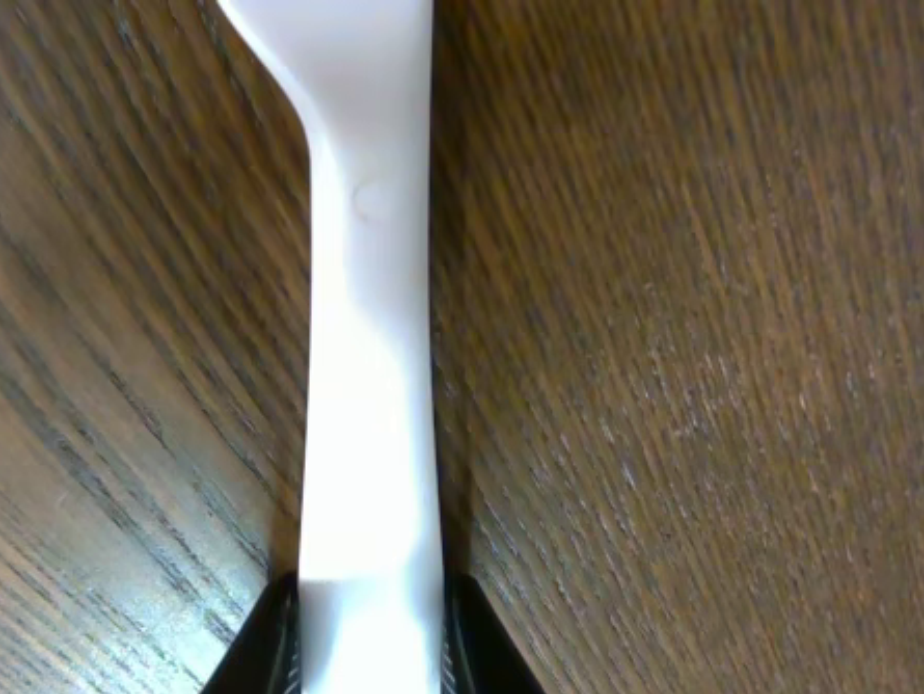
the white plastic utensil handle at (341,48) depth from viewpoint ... 68 mm
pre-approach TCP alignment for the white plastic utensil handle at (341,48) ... left 3 mm and up 72 mm
